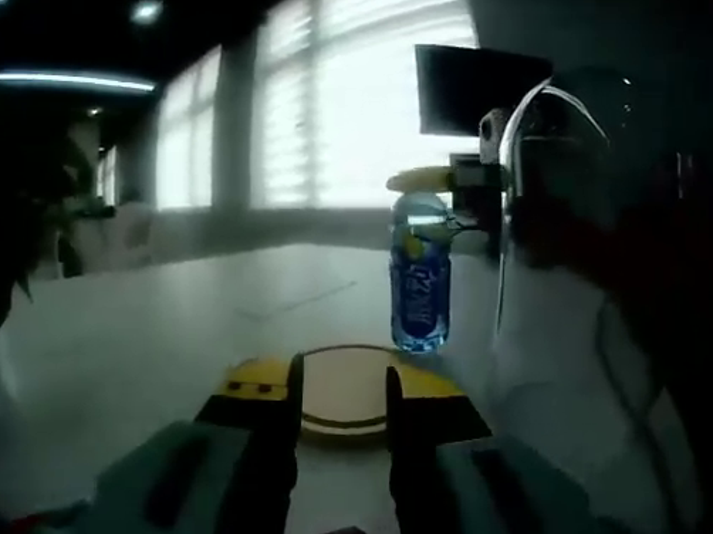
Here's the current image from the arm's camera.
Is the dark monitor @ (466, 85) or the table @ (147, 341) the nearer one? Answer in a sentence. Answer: Pretty sure it's the table.
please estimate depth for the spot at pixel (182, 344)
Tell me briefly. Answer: Roughly 36.0cm.
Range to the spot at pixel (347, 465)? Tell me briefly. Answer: Close to 18.9cm.
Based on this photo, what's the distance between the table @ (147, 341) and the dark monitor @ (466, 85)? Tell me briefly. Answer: Straight line: 122.4cm.
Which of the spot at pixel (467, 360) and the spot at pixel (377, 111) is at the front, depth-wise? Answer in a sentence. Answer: The spot at pixel (467, 360) sits closer.
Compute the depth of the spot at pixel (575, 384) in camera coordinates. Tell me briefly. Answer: About 23.9cm.
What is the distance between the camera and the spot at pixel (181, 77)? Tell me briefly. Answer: Maybe 278.3cm.
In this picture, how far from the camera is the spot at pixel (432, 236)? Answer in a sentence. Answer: Its depth is about 30.9cm.
